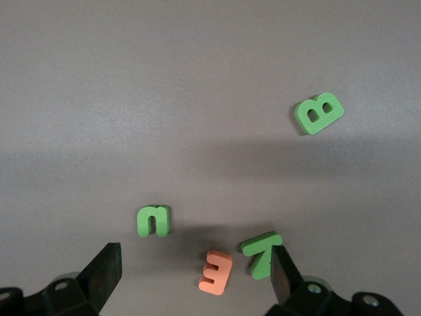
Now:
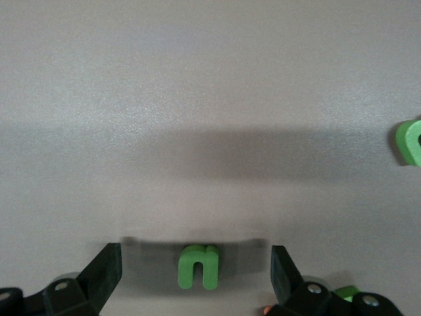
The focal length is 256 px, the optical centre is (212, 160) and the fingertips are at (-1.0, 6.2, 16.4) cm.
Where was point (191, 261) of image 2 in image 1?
[146, 215]
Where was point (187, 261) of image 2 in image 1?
[143, 215]
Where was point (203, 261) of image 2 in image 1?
[155, 214]
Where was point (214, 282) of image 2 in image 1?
[164, 230]
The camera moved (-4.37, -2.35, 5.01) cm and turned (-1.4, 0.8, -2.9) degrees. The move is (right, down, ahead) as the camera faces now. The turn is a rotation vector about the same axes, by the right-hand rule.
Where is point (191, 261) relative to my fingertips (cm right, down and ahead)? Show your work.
In image 1: (146, 215)
Lens distortion: small
Corrected for the turn = (146, 215) rotated by (1.4, -0.8, 2.9) degrees = (140, 205)
Shift in y = 205 - 261 = -56 px
Pixels from centre = 205 - 160 = 45 px
Depth = (focal length * move down - pixels from centre * move ahead) / shift = (256 * (-2.35) - 45 * 5.01) / (-56) = (-601.6 - 225.45) / (-56) = -827.05 / (-56) = 14.8 cm
Right of the camera = (x - centre x) * depth / focal length = (191 - 212) * 14.8 / 256 = -1.2 cm
Down from the camera = (y - centre y) * depth / focal length = (261 - 160) * 14.8 / 256 = 5.8 cm
Offset = (right, down, depth) - fingertips = (-1.2, 5.8, 14.8) - (-1.0, 6.2, 16.4) = (-0.2, -0.4, -1.6) cm
Between the fingers? yes
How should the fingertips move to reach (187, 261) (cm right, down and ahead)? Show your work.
In image 1: (143, 215)
Lens distortion: small
Corrected for the turn = (143, 215) rotated by (1.4, -0.8, 2.9) degrees = (137, 205)
Shift in y = 205 - 261 = -56 px
Pixels from centre = 205 - 160 = 45 px
Depth = (focal length * move down - pixels from centre * move ahead) / shift = (256 * (-2.35) - 45 * 5.01) / (-56) = (-601.6 - 225.45) / (-56) = -827.05 / (-56) = 14.8 cm
Right of the camera = (x - centre x) * depth / focal length = (187 - 212) * 14.8 / 256 = -1.4 cm
Down from the camera = (y - centre y) * depth / focal length = (261 - 160) * 14.8 / 256 = 5.8 cm
Offset = (right, down, depth) - fingertips = (-1.4, 5.8, 14.8) - (-1.0, 6.2, 16.4) = (-0.4, -0.4, -1.6) cm
Between the fingers? yes
